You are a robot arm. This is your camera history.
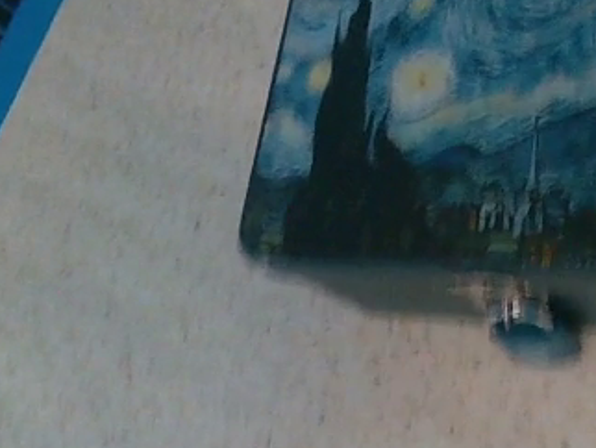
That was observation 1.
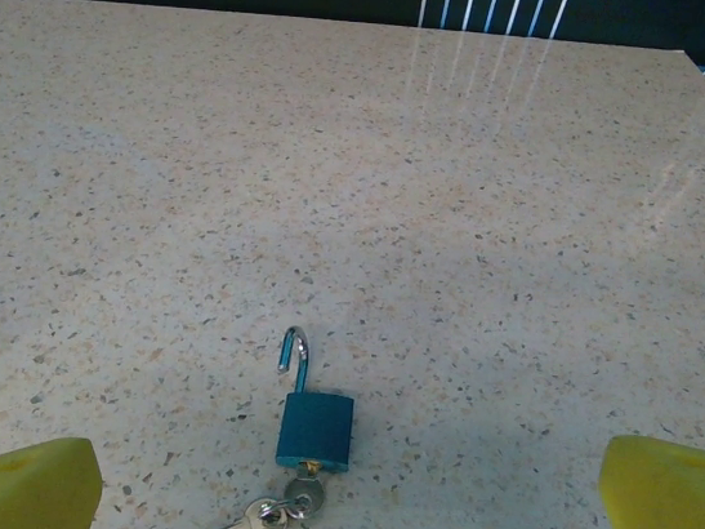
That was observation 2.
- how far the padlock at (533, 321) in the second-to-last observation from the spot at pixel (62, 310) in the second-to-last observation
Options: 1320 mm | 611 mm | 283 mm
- 283 mm
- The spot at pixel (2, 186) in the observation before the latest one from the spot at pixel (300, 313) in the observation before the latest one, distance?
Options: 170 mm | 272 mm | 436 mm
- 272 mm
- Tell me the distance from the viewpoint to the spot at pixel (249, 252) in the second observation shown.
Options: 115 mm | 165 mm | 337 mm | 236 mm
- 236 mm
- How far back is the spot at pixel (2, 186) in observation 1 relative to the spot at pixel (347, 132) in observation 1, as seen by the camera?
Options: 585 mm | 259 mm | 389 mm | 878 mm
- 259 mm
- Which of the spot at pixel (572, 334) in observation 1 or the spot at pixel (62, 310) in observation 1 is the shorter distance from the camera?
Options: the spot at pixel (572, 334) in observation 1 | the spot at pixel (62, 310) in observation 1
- the spot at pixel (572, 334) in observation 1
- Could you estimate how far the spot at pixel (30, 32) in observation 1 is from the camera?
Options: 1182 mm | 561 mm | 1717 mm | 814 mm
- 561 mm
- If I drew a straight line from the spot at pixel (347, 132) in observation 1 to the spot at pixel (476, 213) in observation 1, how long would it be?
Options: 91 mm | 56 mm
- 56 mm
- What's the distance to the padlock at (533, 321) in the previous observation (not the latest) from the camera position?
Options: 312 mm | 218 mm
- 218 mm
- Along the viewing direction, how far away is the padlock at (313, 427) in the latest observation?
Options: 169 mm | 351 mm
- 169 mm
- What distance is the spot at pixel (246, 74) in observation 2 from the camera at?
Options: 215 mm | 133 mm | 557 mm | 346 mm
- 346 mm
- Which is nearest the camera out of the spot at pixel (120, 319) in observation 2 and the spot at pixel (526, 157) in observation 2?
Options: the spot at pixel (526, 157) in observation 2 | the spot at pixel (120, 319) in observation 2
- the spot at pixel (120, 319) in observation 2
